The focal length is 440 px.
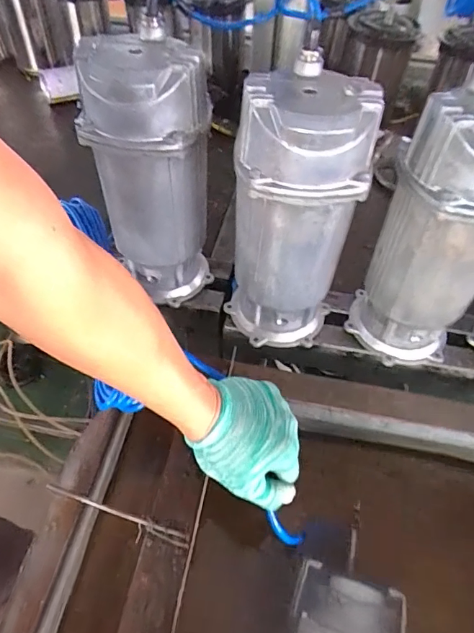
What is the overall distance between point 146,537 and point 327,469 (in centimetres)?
28.6

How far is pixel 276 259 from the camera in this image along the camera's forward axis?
461 mm

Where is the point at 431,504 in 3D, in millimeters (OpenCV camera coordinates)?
(260, 251, 584)

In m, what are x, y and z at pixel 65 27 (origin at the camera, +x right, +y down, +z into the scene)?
(-0.383, -0.647, 0.978)

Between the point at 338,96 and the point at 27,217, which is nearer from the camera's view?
the point at 27,217

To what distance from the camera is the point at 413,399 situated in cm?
53.1

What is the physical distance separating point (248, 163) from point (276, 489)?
30.7cm

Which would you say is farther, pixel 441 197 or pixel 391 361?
pixel 391 361

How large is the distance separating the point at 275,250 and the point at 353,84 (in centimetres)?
16.5

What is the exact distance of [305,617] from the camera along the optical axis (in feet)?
1.520

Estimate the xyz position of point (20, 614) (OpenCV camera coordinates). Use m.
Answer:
(-0.191, 0.262, 0.385)

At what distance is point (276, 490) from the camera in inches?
16.24

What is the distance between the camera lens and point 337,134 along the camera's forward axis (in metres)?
0.361

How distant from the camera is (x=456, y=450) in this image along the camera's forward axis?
549 millimetres

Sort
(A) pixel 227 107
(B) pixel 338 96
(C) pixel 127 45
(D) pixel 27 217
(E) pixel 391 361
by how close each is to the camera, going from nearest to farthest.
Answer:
(D) pixel 27 217, (B) pixel 338 96, (C) pixel 127 45, (E) pixel 391 361, (A) pixel 227 107

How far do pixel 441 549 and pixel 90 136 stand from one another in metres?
0.655

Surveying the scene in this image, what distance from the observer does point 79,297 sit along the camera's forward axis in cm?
26.2

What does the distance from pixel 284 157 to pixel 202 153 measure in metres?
0.137

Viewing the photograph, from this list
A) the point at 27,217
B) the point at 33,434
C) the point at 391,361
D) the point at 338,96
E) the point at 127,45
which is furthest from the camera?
the point at 33,434

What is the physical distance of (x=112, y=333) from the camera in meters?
0.286

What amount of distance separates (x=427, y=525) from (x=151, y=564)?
14.92 inches

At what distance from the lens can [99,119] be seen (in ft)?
1.410

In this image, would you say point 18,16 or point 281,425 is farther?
point 18,16
